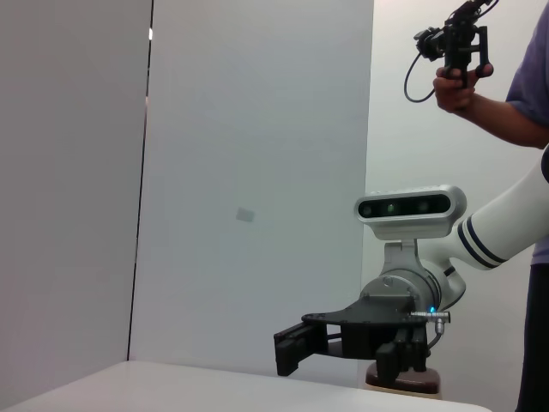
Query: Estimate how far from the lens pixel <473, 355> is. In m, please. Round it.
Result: roughly 2.00m
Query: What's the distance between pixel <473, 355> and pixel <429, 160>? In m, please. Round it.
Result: roughly 0.76m
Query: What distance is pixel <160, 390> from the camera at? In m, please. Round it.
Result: roughly 0.75m
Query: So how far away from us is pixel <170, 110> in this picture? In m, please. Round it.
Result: roughly 0.95m
